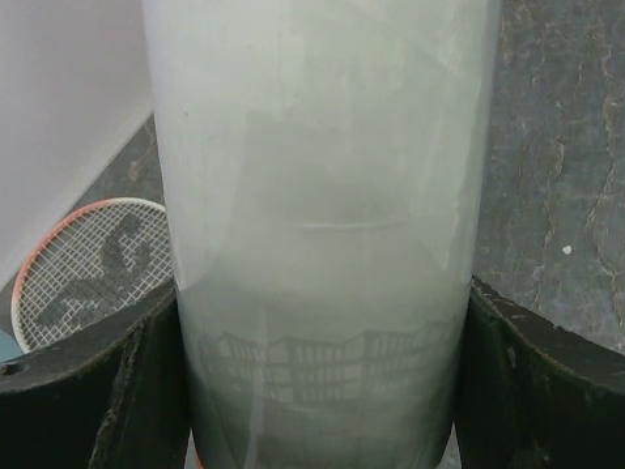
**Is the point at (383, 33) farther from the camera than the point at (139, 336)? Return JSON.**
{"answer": false}

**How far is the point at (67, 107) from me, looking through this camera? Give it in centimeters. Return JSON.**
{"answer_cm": 64.1}

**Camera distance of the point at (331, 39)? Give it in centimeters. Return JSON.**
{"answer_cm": 7.1}

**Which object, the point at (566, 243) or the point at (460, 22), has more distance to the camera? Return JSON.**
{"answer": "point at (566, 243)"}

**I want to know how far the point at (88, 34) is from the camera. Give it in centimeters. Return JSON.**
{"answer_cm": 63.9}

